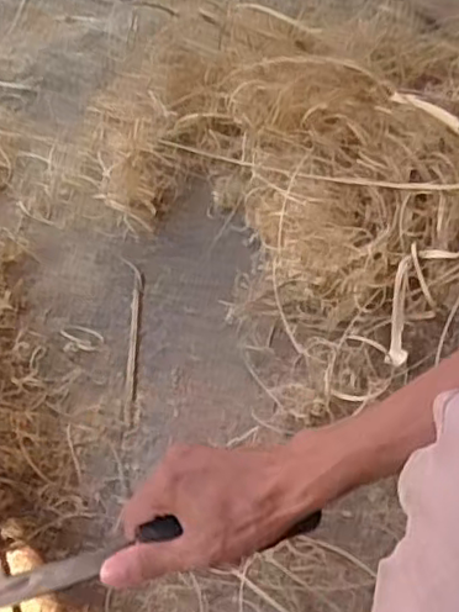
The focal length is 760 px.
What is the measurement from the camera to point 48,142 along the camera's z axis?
0.986 meters

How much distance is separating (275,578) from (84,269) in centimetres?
40.9

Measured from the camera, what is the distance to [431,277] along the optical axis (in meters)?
0.760

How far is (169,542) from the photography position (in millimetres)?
474

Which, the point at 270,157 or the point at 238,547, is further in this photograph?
the point at 270,157

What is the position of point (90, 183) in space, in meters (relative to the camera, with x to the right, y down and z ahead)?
(-0.166, -0.146, 0.897)

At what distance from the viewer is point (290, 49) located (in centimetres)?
88.8

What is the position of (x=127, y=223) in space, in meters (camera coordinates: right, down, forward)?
(-0.118, -0.095, 0.871)

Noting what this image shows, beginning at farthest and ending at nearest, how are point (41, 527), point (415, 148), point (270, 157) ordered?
point (270, 157)
point (415, 148)
point (41, 527)

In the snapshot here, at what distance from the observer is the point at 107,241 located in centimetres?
87.6

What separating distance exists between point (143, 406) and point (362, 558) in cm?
24.3

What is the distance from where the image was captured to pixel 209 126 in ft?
3.155

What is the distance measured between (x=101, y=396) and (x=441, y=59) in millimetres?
535

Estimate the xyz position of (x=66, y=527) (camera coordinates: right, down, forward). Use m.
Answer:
(-0.139, 0.188, 0.639)

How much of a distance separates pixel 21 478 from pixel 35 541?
5.9cm

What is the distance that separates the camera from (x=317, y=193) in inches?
32.24

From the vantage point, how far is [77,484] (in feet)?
2.179

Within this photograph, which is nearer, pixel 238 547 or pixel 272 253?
pixel 238 547

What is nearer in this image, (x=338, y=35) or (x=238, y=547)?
(x=238, y=547)

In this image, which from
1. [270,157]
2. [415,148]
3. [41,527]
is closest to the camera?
[41,527]

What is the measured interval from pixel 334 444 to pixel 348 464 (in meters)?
0.016

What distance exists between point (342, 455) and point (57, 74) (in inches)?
32.93

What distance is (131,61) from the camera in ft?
3.426
